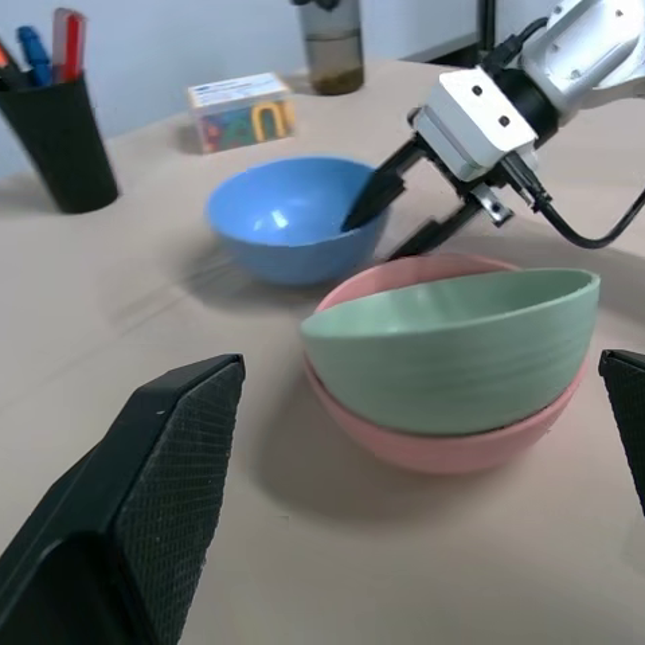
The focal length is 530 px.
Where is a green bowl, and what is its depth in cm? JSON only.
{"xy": [465, 355], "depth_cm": 18.4}
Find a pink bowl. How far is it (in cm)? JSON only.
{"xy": [433, 456], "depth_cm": 21.7}
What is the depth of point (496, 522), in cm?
23.9
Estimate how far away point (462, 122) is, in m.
0.277
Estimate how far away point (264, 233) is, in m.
0.434
